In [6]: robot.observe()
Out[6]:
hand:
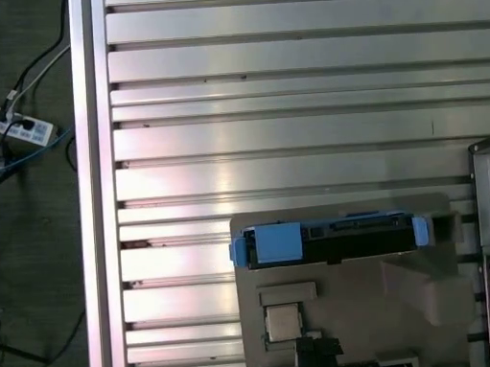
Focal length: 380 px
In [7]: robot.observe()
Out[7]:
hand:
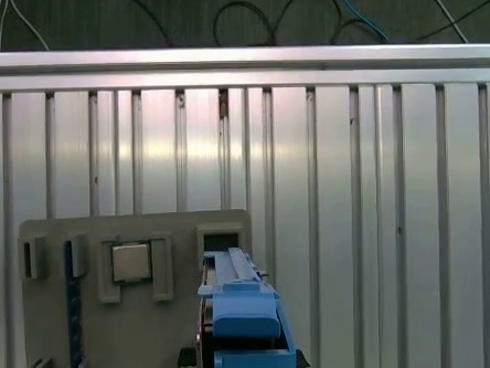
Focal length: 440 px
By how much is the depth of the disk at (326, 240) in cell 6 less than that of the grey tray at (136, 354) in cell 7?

168 millimetres

